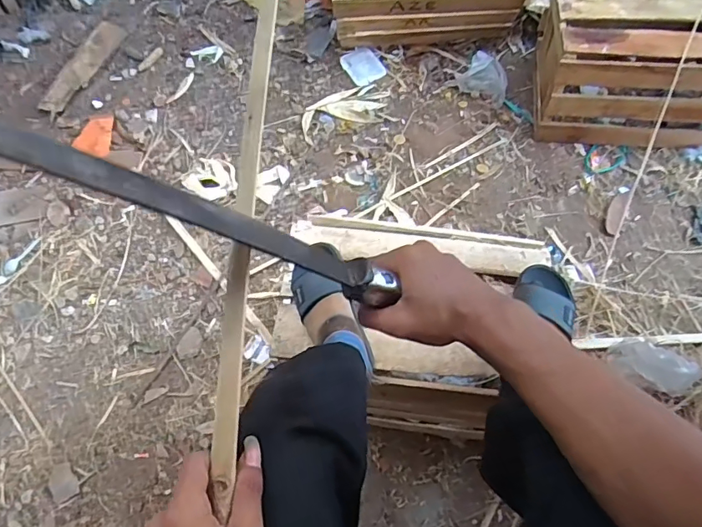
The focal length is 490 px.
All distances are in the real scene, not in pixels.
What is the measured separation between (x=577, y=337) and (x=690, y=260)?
1.452 ft

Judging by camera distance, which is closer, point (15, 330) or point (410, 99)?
point (15, 330)

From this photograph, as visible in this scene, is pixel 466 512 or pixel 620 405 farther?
pixel 466 512

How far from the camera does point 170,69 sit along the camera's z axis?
1.84 meters

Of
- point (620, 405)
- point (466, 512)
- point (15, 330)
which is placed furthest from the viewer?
point (15, 330)

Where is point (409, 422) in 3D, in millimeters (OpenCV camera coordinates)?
(140, 375, 1166)

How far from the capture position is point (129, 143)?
168.6cm

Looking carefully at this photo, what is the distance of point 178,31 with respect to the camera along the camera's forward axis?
76.69 inches

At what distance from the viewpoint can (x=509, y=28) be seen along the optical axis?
1.82m

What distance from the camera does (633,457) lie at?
294 mm

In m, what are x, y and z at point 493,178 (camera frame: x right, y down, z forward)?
(0.459, -0.273, 1.589)

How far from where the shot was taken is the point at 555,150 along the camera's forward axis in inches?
63.99

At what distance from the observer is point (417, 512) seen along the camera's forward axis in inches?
44.65

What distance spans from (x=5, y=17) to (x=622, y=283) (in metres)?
2.46

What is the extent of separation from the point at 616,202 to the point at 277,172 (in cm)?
105.0

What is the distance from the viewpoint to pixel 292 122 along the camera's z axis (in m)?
1.71

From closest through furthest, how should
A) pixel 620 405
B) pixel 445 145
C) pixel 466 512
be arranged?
pixel 620 405 < pixel 466 512 < pixel 445 145

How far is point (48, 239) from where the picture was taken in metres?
1.52

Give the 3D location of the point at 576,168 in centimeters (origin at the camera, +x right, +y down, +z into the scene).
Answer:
(73.1, -30.8, 160.5)

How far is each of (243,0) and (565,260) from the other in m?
1.63

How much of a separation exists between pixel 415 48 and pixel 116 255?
1308mm

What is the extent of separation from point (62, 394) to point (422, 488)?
0.96 meters

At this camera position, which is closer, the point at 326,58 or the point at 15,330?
the point at 15,330
